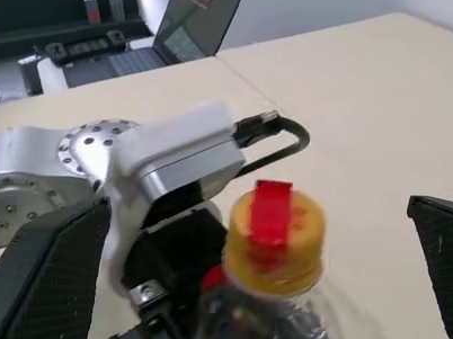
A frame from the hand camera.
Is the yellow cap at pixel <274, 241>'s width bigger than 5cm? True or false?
false

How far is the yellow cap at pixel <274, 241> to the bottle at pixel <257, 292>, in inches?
0.8in

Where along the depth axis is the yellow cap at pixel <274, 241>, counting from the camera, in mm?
118mm

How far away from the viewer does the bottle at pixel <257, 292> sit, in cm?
13.1cm

